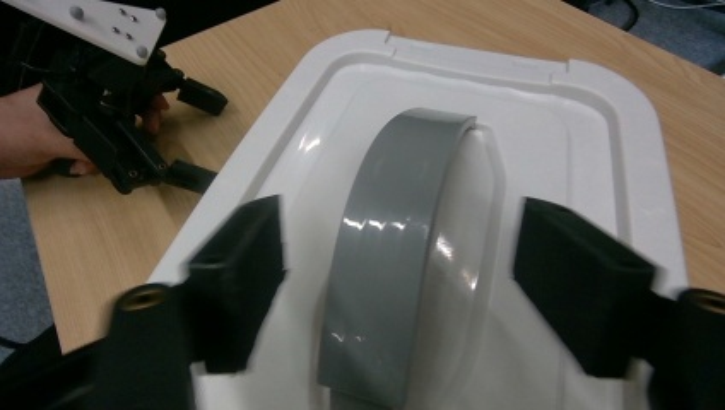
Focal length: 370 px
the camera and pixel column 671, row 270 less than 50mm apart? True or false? false
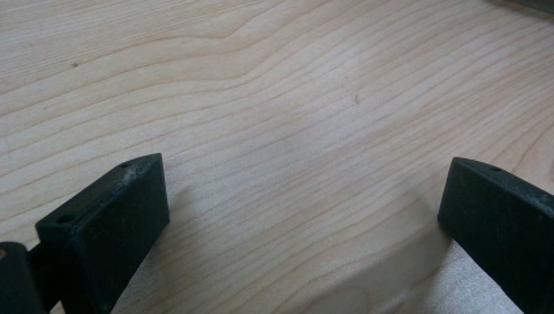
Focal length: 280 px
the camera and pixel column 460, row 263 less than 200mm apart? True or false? true
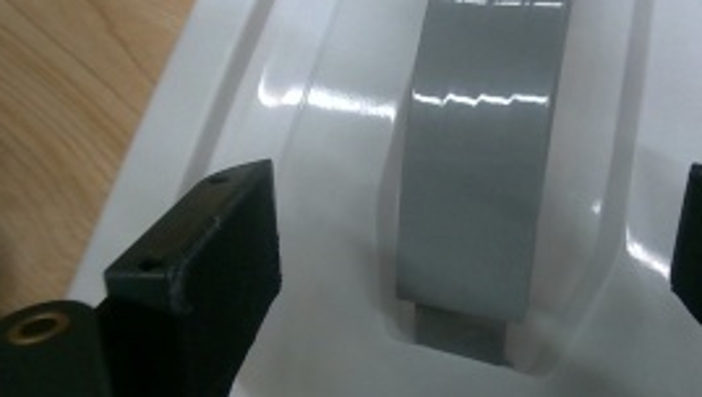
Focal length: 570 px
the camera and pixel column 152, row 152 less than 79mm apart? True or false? false
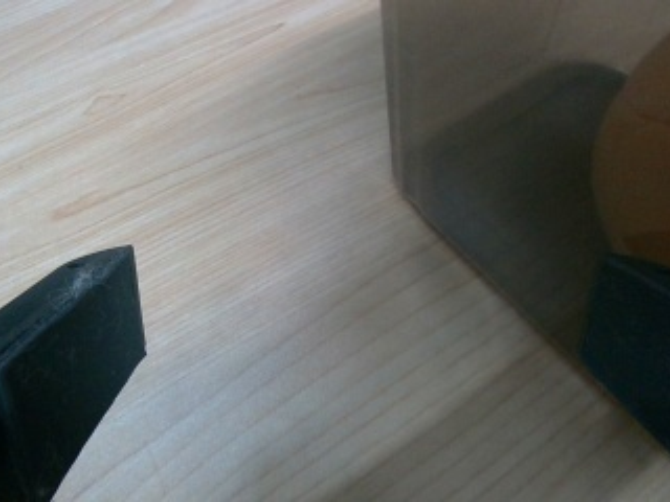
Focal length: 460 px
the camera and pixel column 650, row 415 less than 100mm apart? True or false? true
